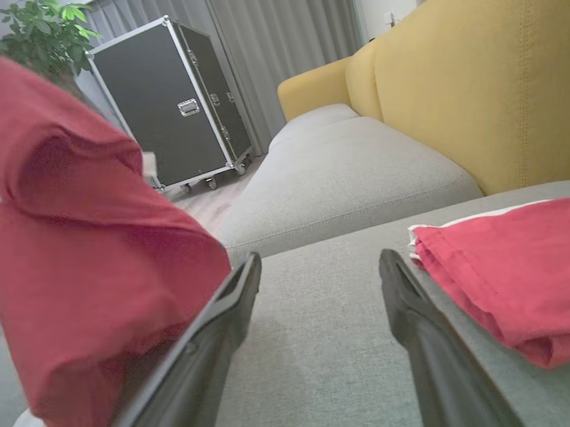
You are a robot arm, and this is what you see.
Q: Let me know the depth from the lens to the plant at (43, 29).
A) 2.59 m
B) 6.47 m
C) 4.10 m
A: A)
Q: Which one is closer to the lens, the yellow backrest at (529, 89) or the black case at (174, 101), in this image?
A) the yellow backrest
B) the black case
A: A)
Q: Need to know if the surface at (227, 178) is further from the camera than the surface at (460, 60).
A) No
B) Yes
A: B)
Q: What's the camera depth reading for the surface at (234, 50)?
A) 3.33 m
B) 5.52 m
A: A)
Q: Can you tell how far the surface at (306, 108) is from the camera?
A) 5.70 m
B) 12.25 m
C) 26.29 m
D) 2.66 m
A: D)
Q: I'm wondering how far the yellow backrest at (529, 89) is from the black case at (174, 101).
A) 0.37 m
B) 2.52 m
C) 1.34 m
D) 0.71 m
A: B)
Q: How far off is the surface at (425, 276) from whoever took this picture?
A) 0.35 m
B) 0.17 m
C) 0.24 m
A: C)
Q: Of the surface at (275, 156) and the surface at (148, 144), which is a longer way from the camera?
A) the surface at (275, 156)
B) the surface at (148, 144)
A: B)
